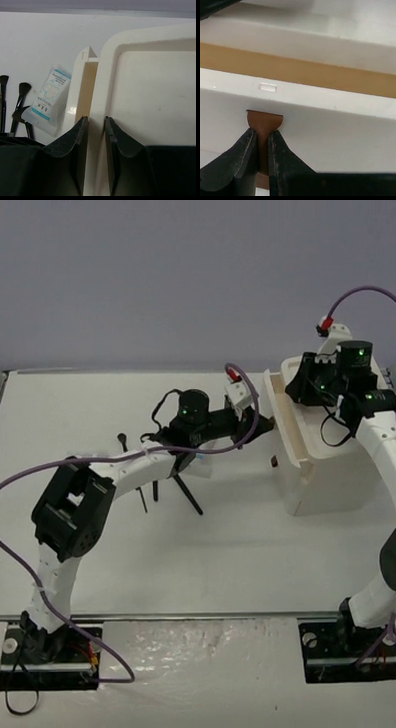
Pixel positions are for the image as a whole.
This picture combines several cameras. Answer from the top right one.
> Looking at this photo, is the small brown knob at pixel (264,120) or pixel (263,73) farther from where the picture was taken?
pixel (263,73)
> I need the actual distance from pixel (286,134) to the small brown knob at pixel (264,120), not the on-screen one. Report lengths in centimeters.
1.9 centimeters
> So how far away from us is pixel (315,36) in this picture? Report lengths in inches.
5.1 inches
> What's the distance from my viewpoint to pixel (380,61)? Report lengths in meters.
0.139 meters
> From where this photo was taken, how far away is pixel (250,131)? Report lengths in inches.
5.2 inches
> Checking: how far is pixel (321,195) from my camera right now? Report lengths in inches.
1.3 inches
